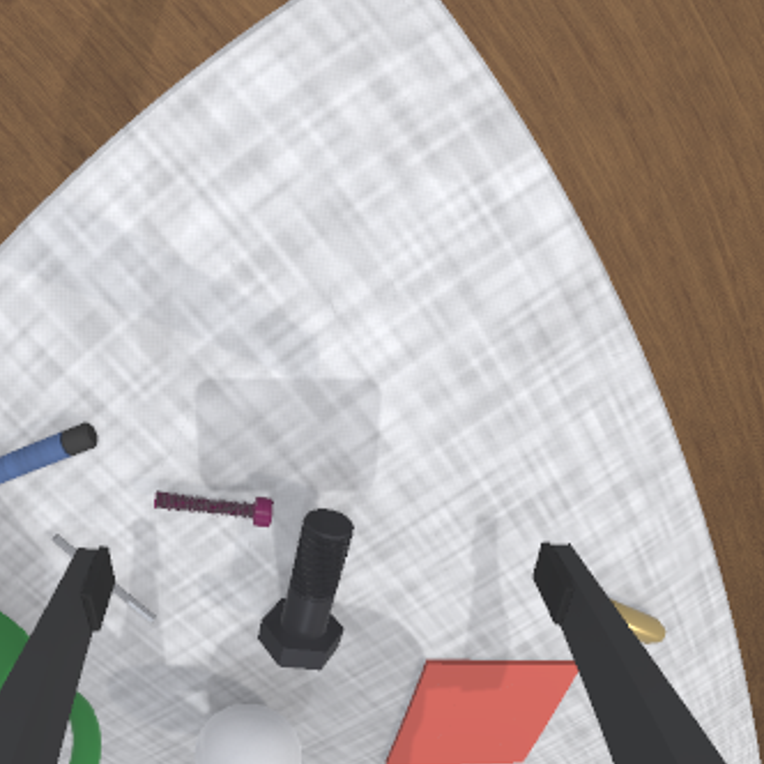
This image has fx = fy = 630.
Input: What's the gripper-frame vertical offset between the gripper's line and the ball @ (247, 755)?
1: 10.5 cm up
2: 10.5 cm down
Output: 2
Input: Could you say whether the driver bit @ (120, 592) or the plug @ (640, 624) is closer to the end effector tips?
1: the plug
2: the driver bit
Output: 2
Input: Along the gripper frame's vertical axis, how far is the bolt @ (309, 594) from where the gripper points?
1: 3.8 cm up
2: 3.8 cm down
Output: 2
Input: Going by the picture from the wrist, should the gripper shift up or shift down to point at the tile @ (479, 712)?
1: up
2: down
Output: 2
